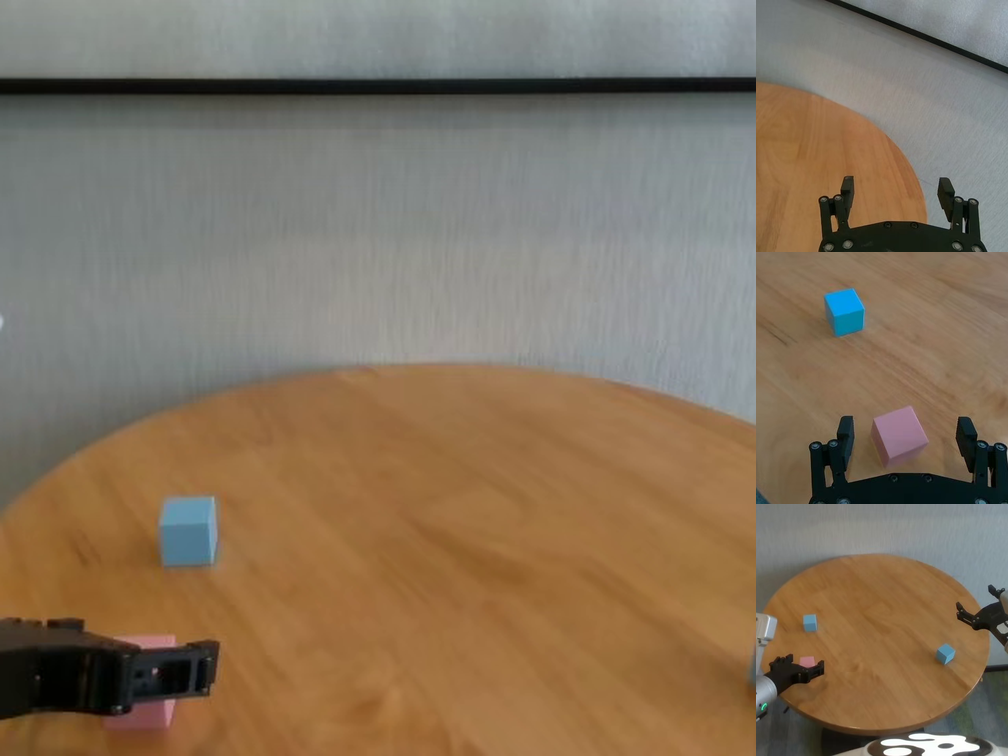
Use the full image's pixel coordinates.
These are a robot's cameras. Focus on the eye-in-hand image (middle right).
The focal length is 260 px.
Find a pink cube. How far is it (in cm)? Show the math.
Pixel: (899, 434)
Opposite edges: (886, 413), (907, 454)
Size in the image = √((907 − 886)² + (454 − 413)²) = 46 px
True size ≈ 3.0 cm
Depth = focal length × true size ÷ size in the image = 260 × 3.0 ÷ 46 = 17.0 cm
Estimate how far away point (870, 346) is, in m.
0.256
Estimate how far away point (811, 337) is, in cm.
25.4
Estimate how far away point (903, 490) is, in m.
0.101
